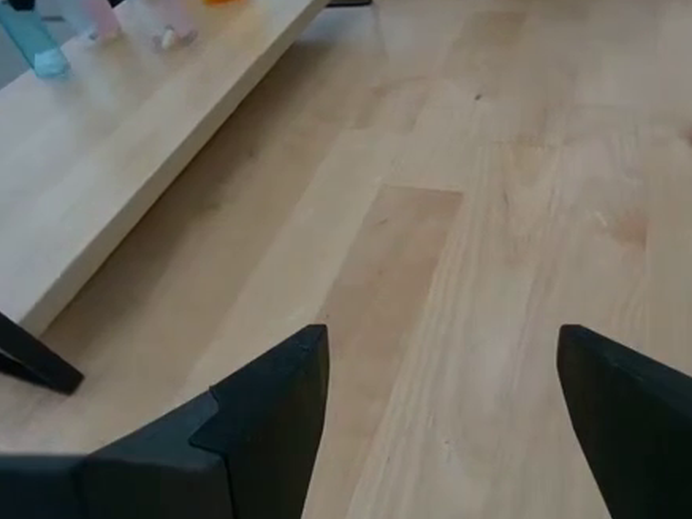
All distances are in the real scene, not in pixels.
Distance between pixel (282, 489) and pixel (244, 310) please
182mm.
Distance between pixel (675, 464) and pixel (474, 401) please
138mm.
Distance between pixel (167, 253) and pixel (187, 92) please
104mm.
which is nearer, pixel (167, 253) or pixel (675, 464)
Pixel (675, 464).
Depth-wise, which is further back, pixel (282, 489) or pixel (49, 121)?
Pixel (49, 121).
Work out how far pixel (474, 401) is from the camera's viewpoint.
198mm.
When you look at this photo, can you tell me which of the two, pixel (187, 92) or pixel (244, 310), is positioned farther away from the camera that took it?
Pixel (187, 92).
